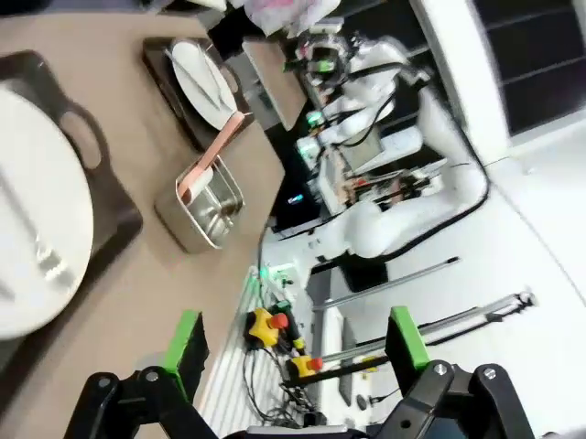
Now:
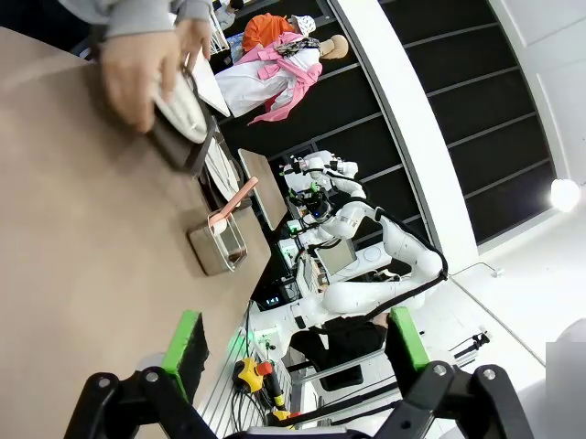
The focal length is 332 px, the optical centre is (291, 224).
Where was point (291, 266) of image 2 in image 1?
[312, 167]
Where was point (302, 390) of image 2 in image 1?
[324, 319]
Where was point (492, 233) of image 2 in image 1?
[525, 125]
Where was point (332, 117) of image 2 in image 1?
out of view
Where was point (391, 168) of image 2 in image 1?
[418, 50]
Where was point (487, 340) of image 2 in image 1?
[532, 304]
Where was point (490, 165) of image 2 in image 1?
[524, 55]
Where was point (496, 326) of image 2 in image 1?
[527, 229]
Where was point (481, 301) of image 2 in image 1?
[511, 199]
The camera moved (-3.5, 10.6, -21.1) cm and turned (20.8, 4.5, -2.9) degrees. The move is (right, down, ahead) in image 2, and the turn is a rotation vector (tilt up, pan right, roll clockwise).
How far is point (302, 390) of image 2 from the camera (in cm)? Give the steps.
Same point in image 1: (324, 319)
Lens distortion: too large to triangulate
Depth: about 129.2 cm
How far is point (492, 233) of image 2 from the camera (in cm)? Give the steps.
Same point in image 1: (525, 125)
Lens distortion: too large to triangulate
Depth: about 450.1 cm
